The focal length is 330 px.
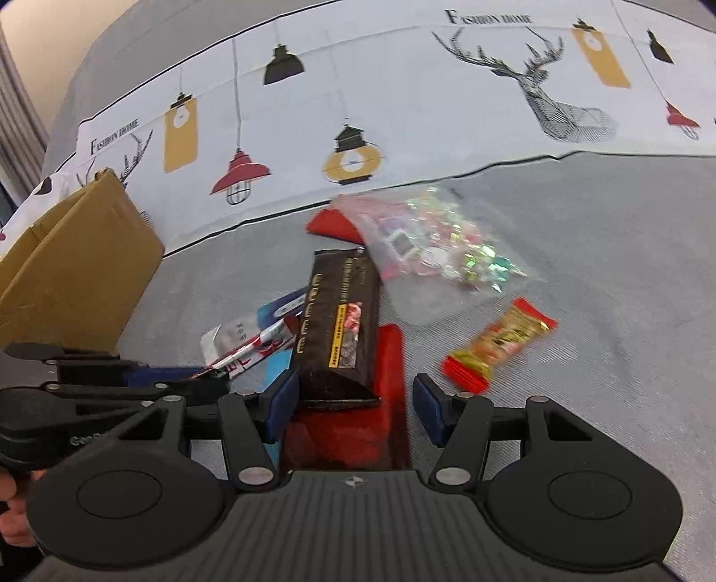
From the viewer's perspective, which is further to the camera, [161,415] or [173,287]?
[173,287]

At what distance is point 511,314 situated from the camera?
0.175 meters

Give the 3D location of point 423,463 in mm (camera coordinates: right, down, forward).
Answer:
(30, 75, 140)

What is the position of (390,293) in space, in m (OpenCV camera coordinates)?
(0.021, -0.005, 0.215)

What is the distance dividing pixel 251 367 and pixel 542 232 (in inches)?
8.74

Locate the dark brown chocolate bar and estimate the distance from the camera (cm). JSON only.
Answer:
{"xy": [343, 323], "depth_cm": 15.6}

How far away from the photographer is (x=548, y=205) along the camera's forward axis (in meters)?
0.230

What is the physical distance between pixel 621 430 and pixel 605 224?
16.1cm

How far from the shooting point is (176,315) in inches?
10.64

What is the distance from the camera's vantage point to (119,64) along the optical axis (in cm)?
37.6

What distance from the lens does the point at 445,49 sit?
31.4 cm

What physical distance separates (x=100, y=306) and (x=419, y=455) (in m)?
0.313

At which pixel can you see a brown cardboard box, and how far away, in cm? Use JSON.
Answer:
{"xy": [76, 269], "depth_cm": 23.1}

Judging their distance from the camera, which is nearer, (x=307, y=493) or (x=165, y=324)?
(x=307, y=493)

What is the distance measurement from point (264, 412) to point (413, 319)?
0.396 ft

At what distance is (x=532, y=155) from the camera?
10.80 inches

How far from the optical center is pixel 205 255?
0.323 metres

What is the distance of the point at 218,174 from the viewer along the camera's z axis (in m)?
0.362

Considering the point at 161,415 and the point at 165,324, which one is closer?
the point at 161,415
